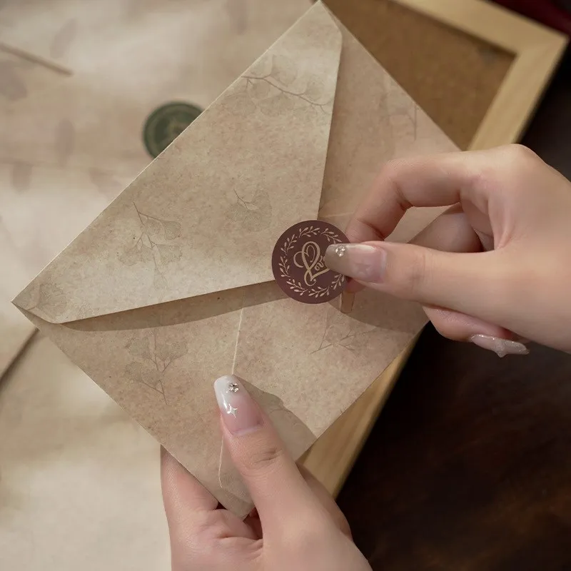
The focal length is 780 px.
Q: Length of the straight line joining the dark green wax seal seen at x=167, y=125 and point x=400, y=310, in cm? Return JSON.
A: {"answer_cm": 11.6}
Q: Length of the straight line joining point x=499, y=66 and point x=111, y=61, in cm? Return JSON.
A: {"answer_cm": 15.5}
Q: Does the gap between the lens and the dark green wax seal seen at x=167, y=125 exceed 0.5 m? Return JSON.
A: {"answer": false}
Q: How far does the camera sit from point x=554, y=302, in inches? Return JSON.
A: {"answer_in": 8.8}
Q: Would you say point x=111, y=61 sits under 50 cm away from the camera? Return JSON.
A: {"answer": true}
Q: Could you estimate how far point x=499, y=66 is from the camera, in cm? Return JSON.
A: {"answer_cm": 31.6}
